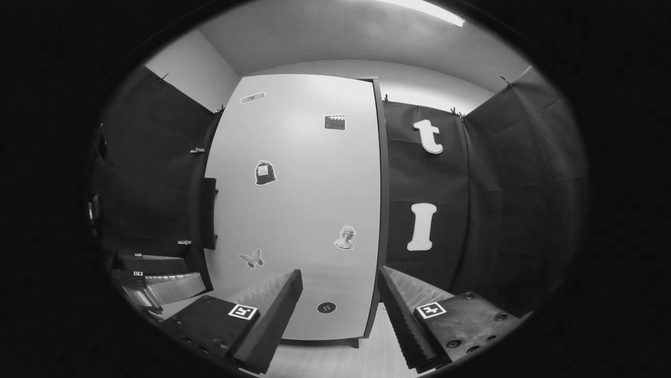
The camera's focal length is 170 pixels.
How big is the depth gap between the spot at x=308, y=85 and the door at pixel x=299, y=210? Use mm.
43 mm.
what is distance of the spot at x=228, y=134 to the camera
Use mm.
274 mm.
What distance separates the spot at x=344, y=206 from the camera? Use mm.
274 mm.
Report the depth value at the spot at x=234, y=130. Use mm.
277 mm.
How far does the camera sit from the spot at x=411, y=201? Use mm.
798 mm.
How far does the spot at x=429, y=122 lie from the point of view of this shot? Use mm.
867 mm.
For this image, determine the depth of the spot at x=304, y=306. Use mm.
238 mm.
